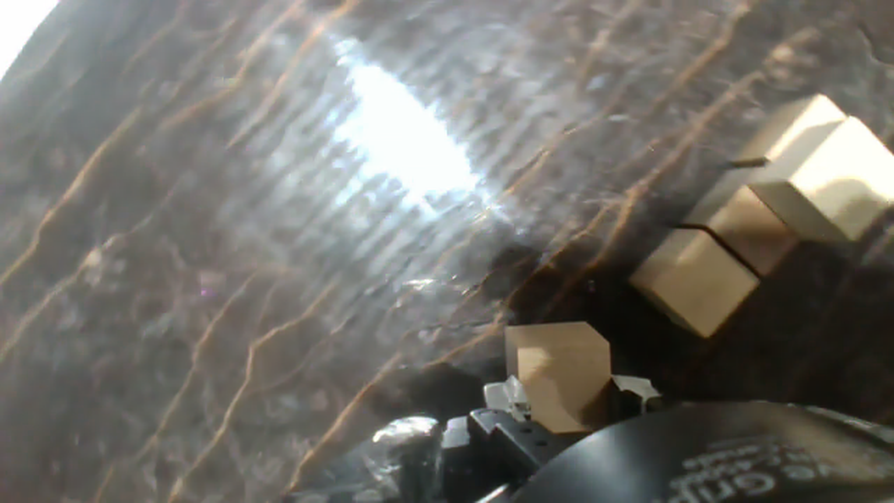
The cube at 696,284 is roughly 38 millimetres across.
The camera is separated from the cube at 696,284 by 239 millimetres.
